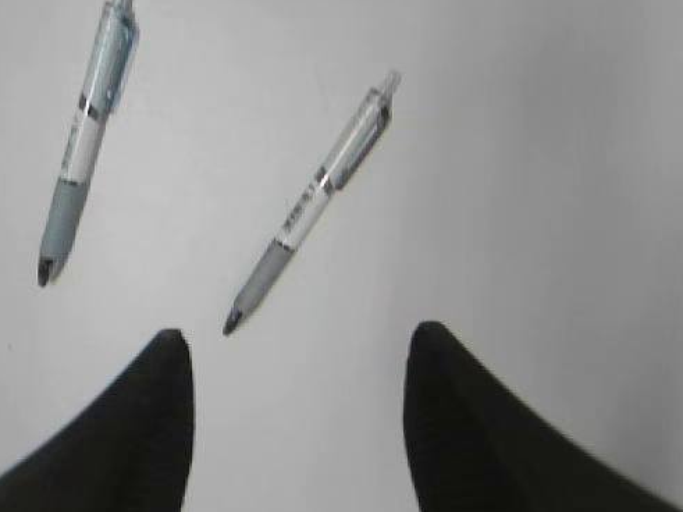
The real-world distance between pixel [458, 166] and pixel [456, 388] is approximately 9 in.
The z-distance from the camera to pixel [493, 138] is 13 in.
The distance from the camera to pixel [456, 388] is 4 in.
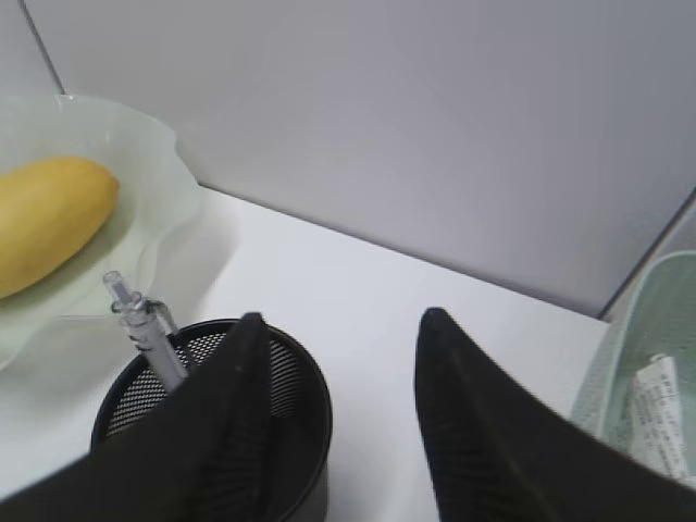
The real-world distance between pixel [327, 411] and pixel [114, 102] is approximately 11 in.
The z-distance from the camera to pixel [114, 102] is 14 in.
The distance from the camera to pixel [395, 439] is 11 in.
